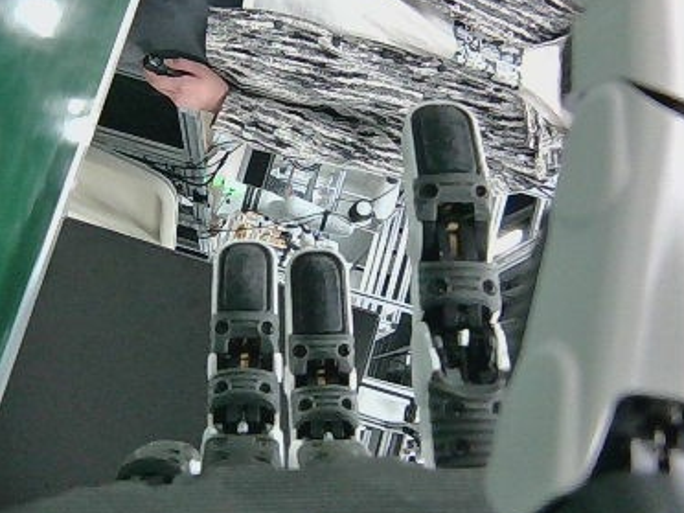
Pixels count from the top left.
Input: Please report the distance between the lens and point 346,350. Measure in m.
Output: 0.237 meters
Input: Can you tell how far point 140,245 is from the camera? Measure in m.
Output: 0.535 meters
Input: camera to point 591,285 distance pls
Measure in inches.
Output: 3.1 inches
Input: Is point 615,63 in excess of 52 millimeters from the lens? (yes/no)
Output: yes
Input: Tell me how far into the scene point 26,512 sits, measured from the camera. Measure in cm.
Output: 9.3 centimeters
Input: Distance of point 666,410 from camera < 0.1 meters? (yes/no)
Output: yes
